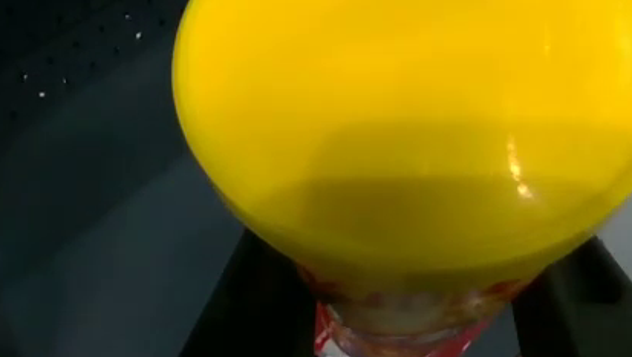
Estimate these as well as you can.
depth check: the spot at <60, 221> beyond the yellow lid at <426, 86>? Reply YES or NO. YES
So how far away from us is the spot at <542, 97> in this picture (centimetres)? approx. 5.8 cm
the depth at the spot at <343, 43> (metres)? approx. 0.063 m
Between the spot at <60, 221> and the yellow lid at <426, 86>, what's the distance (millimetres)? approx. 381 mm
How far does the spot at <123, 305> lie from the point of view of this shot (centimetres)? approx. 32.3 cm
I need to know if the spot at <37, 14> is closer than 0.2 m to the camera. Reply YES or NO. NO
